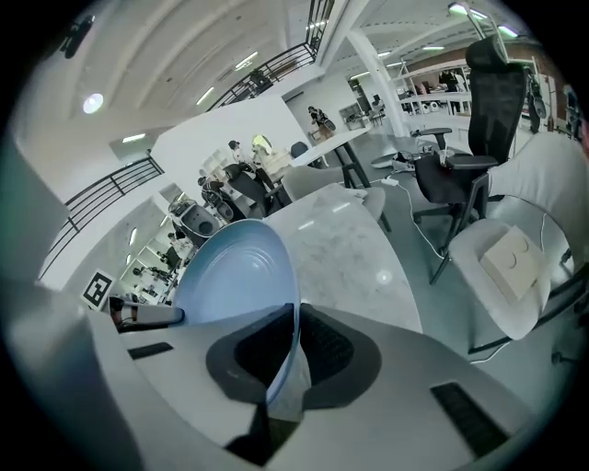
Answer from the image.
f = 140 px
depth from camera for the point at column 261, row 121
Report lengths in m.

roughly 2.676 m

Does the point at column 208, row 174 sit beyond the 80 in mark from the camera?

yes

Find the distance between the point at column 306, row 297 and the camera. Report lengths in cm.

roughly 26.0 cm

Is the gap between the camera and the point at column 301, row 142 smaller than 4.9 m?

yes

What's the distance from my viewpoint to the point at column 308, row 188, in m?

roughly 0.885 m

